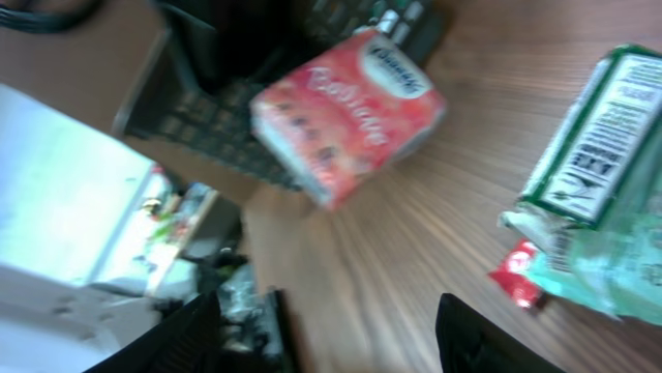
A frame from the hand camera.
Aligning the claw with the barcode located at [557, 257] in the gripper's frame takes 0.120 m right and 0.036 m down.
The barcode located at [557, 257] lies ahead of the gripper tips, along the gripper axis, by 0.073 m.
